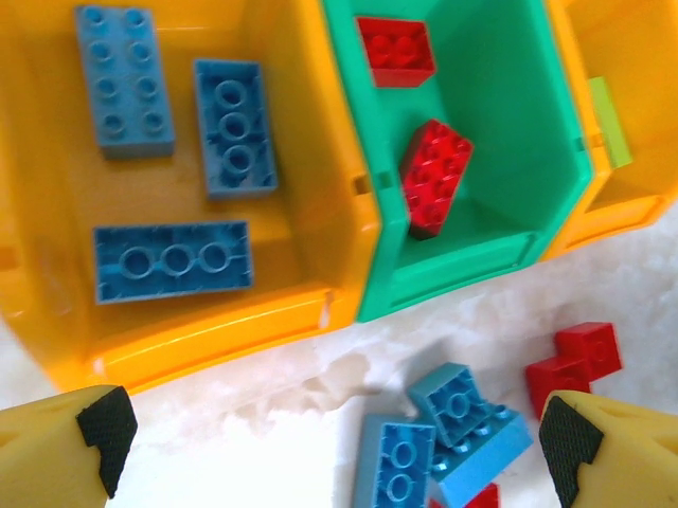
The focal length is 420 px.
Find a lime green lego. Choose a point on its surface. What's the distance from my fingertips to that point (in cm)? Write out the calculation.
Where the fingertips would meet: at (335, 409), depth ~ 9.4 cm
Lime green lego: at (616, 140), depth ~ 28.2 cm
Forward = object depth - fingertip depth = 28.2 - 9.4 = 18.8 cm
Right of the fingertips ~ 19.4 cm
Down from the fingertips ~ -11.5 cm
Distance = sqrt(forward**2 + right**2 + down**2) = sqrt(18.8**2 + 19.4**2 + (-11.5)**2) = 29.4 cm
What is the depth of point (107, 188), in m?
0.194
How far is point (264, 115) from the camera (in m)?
0.201
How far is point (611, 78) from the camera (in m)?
0.284
